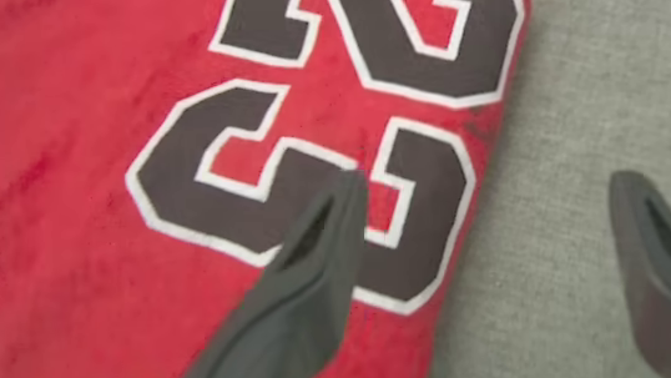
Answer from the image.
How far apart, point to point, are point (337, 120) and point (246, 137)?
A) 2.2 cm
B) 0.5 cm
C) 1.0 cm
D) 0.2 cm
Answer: A
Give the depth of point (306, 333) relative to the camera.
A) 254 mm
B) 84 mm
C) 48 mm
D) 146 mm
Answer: B
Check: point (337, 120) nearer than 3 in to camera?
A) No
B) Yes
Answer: A
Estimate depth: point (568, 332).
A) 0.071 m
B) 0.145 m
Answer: B
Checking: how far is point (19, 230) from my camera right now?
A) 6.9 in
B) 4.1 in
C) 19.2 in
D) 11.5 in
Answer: A
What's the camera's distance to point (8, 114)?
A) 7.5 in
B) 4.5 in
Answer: A
